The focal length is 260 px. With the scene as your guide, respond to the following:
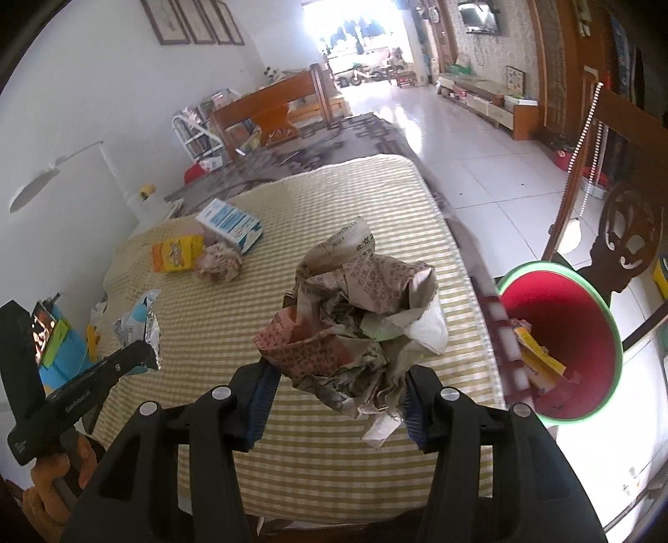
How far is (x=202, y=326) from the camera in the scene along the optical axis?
1.064 feet

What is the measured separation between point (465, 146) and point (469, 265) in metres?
2.22

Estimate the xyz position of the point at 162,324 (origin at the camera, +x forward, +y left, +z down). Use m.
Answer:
(0.356, 0.289, 0.073)

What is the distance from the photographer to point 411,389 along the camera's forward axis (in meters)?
0.08

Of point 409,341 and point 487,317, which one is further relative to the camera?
point 487,317

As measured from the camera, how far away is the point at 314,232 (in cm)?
37.0

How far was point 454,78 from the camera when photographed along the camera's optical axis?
93.89 inches

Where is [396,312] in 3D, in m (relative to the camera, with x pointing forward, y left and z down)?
(0.085, -0.021, 0.010)

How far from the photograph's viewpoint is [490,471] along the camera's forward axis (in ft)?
0.43

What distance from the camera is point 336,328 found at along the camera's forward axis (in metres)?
0.09

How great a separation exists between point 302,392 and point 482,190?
173.2cm

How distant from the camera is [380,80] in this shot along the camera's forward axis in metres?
3.95

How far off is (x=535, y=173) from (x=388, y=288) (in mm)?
2172

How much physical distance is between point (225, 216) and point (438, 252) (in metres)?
0.32

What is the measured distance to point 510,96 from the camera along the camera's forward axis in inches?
62.14

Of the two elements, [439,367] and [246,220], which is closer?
[439,367]

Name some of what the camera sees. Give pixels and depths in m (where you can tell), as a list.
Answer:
- crumpled newspaper ball (358,318): 0.092 m
- red bin (584,334)
